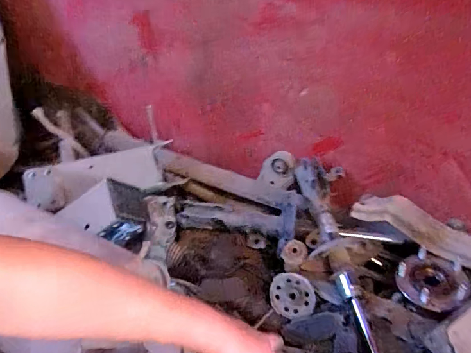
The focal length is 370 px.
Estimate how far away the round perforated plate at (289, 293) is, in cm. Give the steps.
Endpoints: (269, 295), (316, 295)
Real size ≈ 10.6 cm
Apparent size = 316 − 269 = 47 px
Distance = focal length × real size / apparent size = 370 × 10.6 / 47 = 83.4 cm
